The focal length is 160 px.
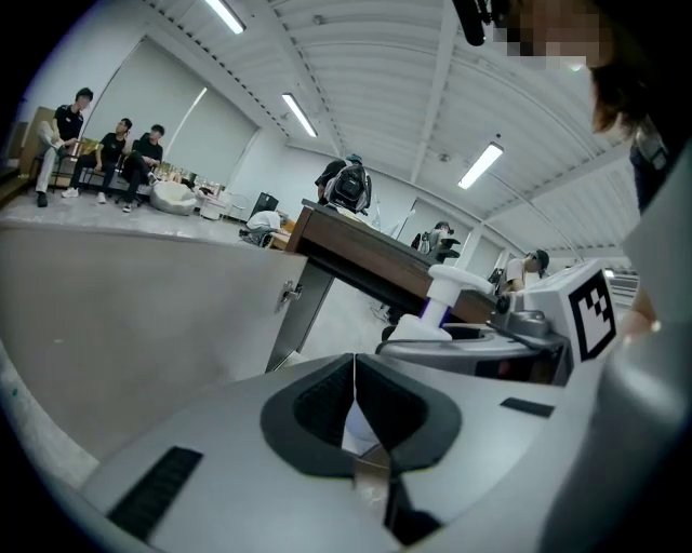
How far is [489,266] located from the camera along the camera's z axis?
10.946ft

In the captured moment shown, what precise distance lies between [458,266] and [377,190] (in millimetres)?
2665

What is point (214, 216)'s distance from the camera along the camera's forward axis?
279.4 centimetres

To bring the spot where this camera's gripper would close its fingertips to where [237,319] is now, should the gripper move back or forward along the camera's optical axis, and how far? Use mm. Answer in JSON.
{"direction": "forward", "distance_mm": 72}

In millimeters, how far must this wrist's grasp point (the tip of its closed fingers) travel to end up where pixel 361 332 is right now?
1687

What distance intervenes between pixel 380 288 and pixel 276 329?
21.8 cm

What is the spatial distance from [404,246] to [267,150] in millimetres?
5241

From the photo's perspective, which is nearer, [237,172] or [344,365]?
[344,365]

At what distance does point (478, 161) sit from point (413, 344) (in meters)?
2.697

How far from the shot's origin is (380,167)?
11.208ft

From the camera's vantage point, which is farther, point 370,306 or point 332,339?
point 370,306

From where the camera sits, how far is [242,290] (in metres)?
0.172

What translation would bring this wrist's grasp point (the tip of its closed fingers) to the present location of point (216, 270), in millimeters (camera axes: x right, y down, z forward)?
(-132, -58, 20)

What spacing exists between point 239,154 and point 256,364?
494.2cm

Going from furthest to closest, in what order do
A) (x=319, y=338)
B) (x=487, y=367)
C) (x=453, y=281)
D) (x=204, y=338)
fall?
(x=319, y=338), (x=204, y=338), (x=453, y=281), (x=487, y=367)

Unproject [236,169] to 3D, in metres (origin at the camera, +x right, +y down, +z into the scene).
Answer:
(-2.818, -2.694, 3.188)

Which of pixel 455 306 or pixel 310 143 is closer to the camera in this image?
pixel 455 306

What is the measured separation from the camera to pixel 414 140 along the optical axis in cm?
220.8

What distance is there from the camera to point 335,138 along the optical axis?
9.721 ft

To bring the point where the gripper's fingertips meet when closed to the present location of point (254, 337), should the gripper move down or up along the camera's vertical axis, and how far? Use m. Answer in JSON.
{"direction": "down", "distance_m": 0.048}

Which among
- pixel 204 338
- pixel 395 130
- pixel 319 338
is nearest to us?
pixel 204 338

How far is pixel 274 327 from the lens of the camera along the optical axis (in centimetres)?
29.0

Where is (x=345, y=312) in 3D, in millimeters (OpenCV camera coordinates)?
(-37, 456, 1983)

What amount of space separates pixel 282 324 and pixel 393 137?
3.447m

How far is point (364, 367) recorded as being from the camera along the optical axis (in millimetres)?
85

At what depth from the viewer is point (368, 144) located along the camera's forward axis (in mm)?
2890

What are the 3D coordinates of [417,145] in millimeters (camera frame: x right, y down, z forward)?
(1211, -2289, 2274)
